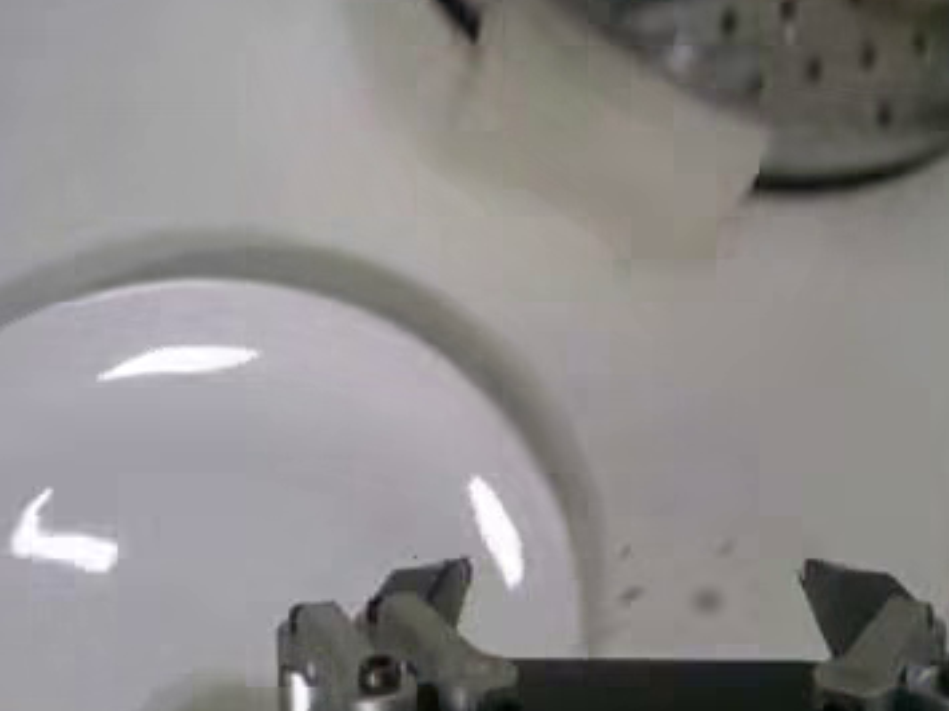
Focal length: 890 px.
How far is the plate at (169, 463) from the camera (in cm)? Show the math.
Real span ≈ 17.2 cm
Edges: (17, 320), (176, 703)
Span in the image = √((176 − 17)² + (703 − 320)²) = 415 px
Depth = focal length × real span / span in the image = 890 × 17.2 / 415 = 36.9 cm
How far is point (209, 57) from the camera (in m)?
0.39
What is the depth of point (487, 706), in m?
0.15
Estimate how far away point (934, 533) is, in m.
0.50
